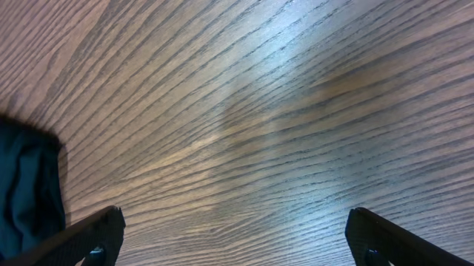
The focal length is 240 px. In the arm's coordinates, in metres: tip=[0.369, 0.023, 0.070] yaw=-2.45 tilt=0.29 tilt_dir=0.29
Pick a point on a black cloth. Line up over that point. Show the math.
Black cloth: at (32, 210)
Going straight down, the gripper lands at: (266, 147)
Offset right in the image ≈ -0.247 m
Offset up in the image ≈ -0.096 m
Image right, in the arm's axes = (cos(yaw), sin(yaw)) = (cos(-2.45), sin(-2.45)) = (-0.770, -0.638)
Image up, in the arm's axes = (-sin(yaw), cos(yaw)) = (0.638, -0.770)
Move = offset right · image right + offset up · image up = -0.247 · (-0.770, -0.638) + (-0.096) · (0.638, -0.770) = (0.129, 0.232) m
Target = tip + move = (0.369, 0.023) + (0.129, 0.232) = (0.498, 0.255) m
Length of the move = √(0.129² + 0.232²) = 0.265 m
Lined up before the move (within 0.02 m)? 0.265 ≥ 0.02, so no
